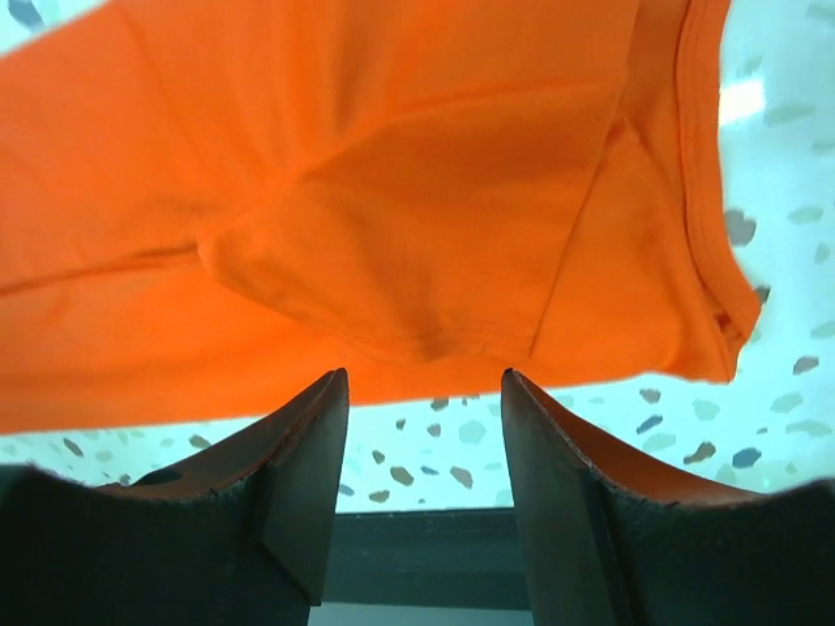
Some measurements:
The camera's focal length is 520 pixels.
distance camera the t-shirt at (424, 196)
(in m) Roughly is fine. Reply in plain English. That's 0.21 m.
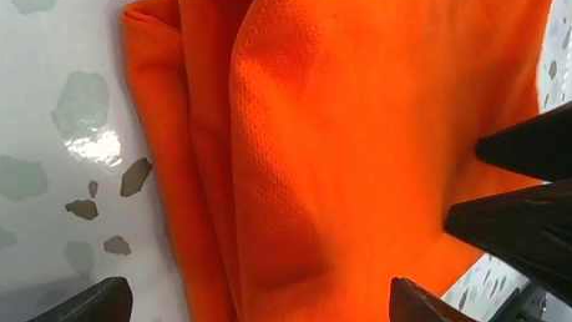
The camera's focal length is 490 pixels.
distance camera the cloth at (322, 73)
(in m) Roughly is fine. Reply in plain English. That's 0.14 m.
